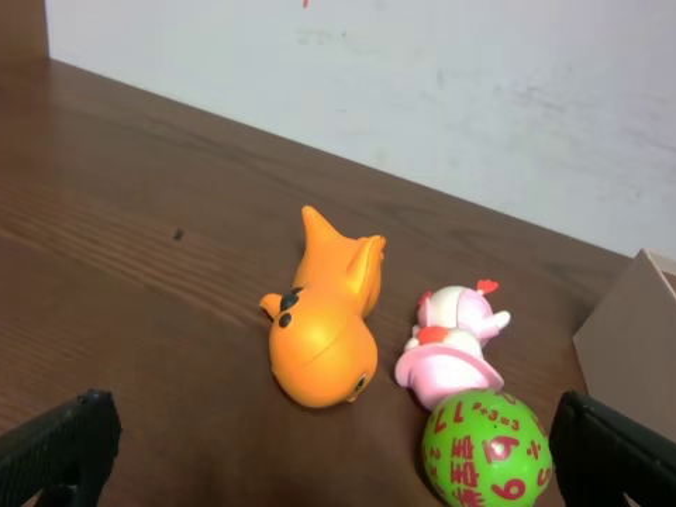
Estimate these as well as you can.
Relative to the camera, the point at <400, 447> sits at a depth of 279 mm.
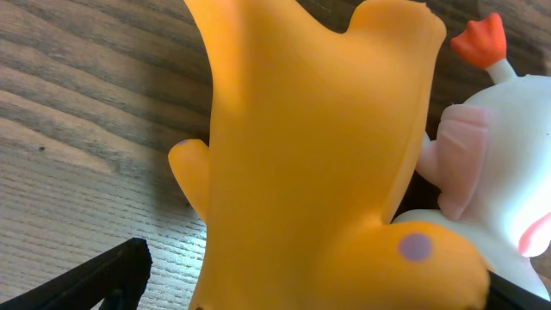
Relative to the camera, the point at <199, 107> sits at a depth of 119 mm.
